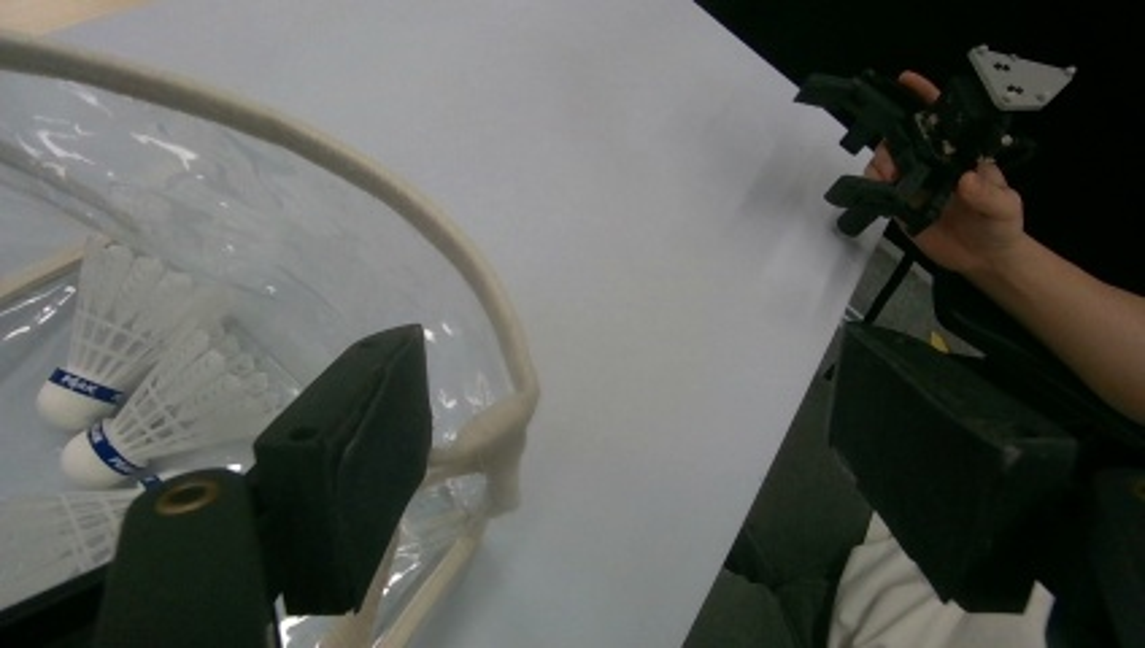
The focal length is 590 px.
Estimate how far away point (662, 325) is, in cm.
41.1
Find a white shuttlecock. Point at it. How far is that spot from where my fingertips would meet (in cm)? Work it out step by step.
Where the fingertips would meet: pixel (622, 362), depth ≈ 11.4 cm
White shuttlecock: pixel (136, 298), depth ≈ 25.6 cm
Ahead = object depth - fingertip depth = 25.6 - 11.4 = 14.2 cm
Right of the fingertips ≈ -20.2 cm
Down from the fingertips ≈ -1.9 cm
Straight-line distance = sqrt(ahead^2 + right^2 + down^2) = sqrt(14.2^2 + (-20.2)^2 + (-1.9)^2) = 24.8 cm
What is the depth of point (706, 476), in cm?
37.2
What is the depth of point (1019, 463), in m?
0.062
